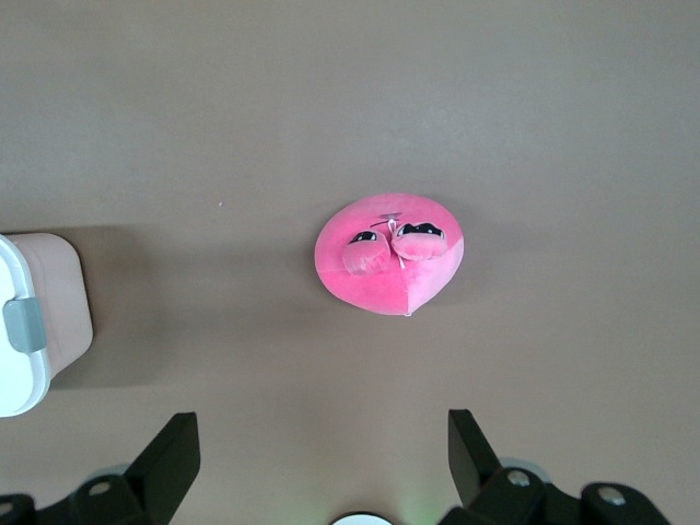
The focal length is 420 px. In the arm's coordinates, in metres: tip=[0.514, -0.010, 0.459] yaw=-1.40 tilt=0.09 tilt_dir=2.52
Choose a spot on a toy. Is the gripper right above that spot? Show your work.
Toy: at (389, 251)
Spot straight below the gripper: (356, 272)
Gap right in the picture ≈ 0.034 m
Gap up in the picture ≈ 0.022 m
Picture right, in the arm's axes = (cos(yaw), sin(yaw)) = (cos(-1.40), sin(-1.40)) = (0.170, -0.985)
Picture up, in the arm's axes = (-sin(yaw), cos(yaw)) = (0.985, 0.170)
Move = gap right × picture right + gap up × picture up = 0.034 × (0.170, -0.985) + 0.022 × (0.985, 0.170) = (0.027, -0.030) m
New position = tip + move = (0.514, -0.010) + (0.027, -0.030) = (0.541, -0.040) m
Distance to move = √(0.027² + (-0.030)²) = 0.040 m
Lined up (within 0.02 m)? 0.040 ≥ 0.02, so no
